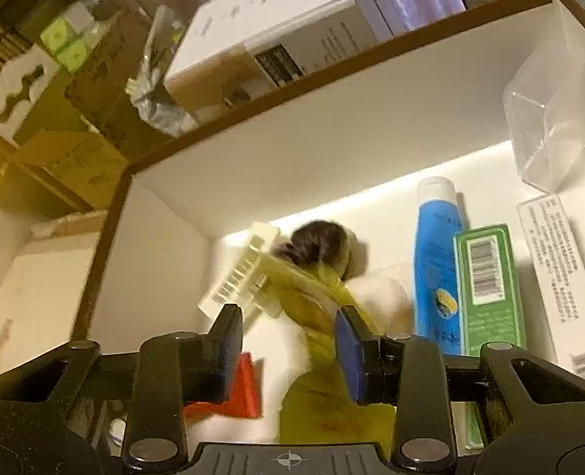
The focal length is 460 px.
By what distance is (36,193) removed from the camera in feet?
4.405

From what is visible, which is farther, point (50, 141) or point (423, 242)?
point (50, 141)

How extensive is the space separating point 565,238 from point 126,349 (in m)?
0.284

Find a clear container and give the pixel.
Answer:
(548,124)

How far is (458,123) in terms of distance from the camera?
0.985ft

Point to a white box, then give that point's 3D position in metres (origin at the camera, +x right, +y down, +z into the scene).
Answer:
[563,273], at (0.138, 0.020, 0.208)

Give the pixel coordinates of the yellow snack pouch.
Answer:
(321,335)

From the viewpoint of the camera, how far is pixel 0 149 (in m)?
1.121

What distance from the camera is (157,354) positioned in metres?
0.090

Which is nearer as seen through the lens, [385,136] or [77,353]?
[77,353]

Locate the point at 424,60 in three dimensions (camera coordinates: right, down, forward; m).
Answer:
(0.081, -0.107, 0.262)

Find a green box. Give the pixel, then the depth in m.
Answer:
(486, 279), 0.215 m

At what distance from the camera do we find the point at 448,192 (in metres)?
0.295

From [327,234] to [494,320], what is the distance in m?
0.140

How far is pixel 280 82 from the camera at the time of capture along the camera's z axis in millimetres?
357

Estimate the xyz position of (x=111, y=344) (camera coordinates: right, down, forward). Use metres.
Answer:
(-0.122, 0.074, 0.294)

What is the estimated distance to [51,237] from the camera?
1333 millimetres

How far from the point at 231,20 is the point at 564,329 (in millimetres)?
341

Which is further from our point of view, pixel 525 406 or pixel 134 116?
pixel 134 116

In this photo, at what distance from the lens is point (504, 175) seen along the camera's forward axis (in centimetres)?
30.1

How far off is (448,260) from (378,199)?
0.100 m
